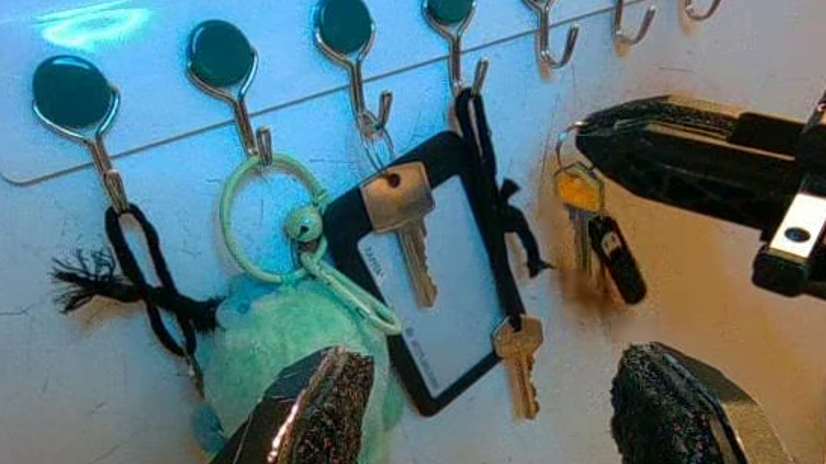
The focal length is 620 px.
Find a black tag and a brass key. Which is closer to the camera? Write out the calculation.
Black tag: at (607, 239), depth ~ 28.0 cm
Brass key: at (398, 198), depth ~ 22.0 cm
Compare the depths: 22.0 < 28.0
Answer: brass key
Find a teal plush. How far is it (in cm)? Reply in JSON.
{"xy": [271, 324], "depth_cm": 19.2}
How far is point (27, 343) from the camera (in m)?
0.181
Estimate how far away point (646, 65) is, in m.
0.278
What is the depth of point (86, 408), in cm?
19.4
